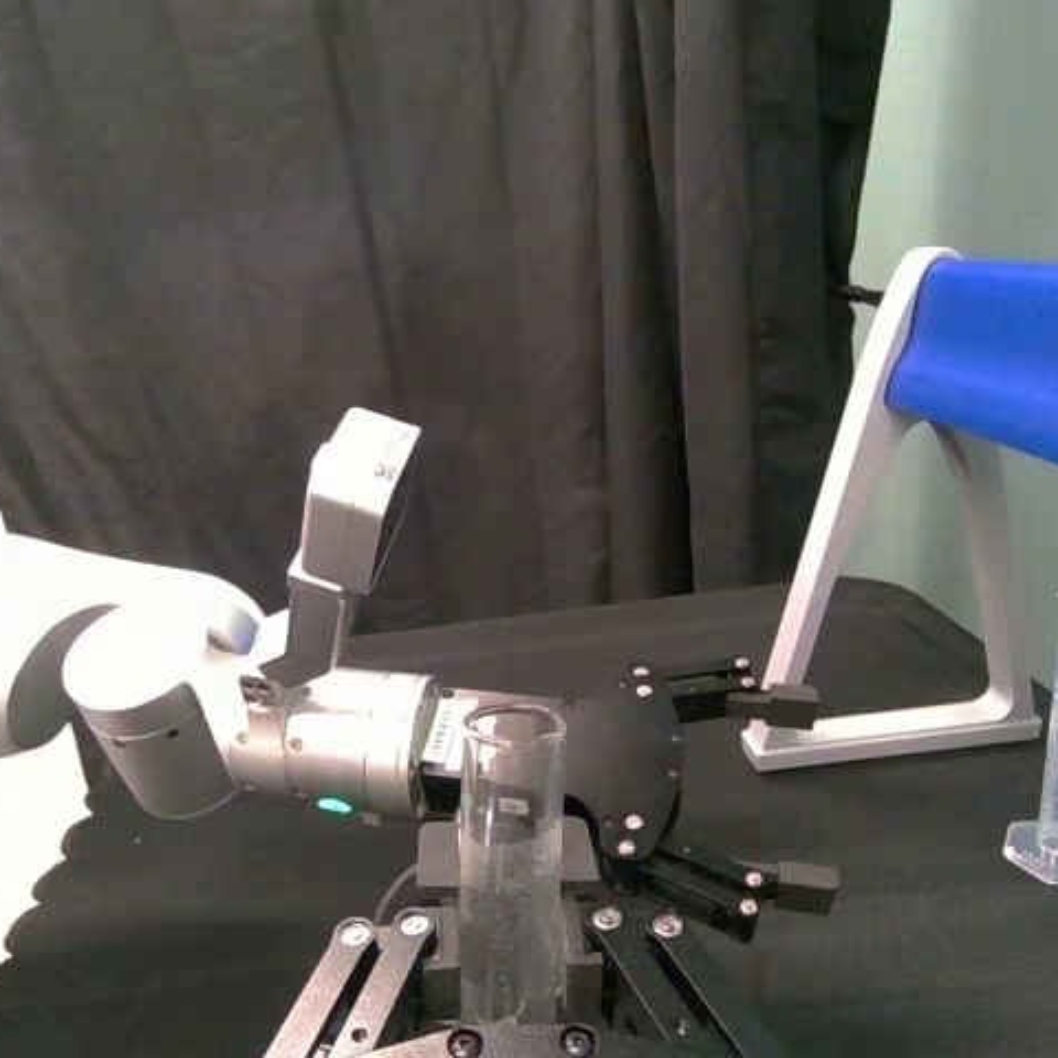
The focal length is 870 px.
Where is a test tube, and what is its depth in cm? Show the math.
Position in the image: (514, 743)
Edges: (461, 863), (558, 864)
Size in the image = √((558 - 461)² + (864 - 863)²) = 97 px
Actual size ≈ 1.6 cm
Depth = focal length · actual size / size in the image = 870 · 1.6 / 97 = 14.4 cm
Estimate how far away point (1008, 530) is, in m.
0.440
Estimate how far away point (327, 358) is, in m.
1.148
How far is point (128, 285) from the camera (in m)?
1.138
